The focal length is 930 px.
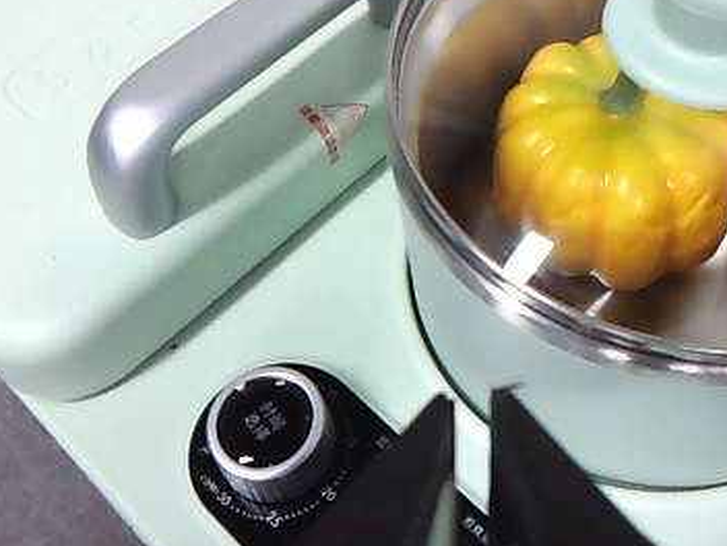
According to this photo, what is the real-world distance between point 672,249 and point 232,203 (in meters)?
0.134

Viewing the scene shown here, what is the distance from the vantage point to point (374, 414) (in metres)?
0.285

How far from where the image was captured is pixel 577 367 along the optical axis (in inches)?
8.16

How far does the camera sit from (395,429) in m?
0.283

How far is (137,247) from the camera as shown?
0.931 feet

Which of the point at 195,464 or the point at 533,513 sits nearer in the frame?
the point at 533,513

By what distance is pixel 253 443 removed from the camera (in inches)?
10.36

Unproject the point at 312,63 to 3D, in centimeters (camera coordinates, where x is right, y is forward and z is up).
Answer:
(-1.7, 30.5, 6.9)

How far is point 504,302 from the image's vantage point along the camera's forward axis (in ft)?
0.677

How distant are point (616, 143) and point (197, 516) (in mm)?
160

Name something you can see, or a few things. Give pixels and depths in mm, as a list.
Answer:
- pumpkin (618, 178): 260 mm
- pot (618, 391): 209 mm

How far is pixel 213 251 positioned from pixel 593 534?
0.220 metres

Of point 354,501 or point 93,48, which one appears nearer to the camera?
point 354,501

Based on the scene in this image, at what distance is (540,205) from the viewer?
271 mm

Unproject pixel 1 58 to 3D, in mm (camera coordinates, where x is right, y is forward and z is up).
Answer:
(-122, 328, 73)

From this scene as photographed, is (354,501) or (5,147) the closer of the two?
(354,501)

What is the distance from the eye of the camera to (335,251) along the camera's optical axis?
31.4 cm

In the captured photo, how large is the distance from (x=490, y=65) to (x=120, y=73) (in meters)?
0.125
